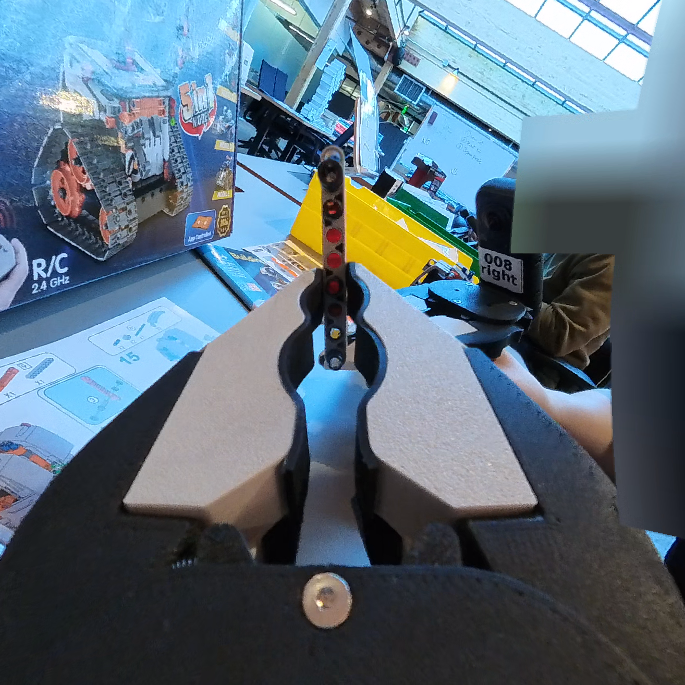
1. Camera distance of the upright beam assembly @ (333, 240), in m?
0.133 m.
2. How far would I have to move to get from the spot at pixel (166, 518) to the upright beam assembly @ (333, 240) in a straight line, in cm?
9.3 cm.
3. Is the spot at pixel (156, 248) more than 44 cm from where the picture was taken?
No.
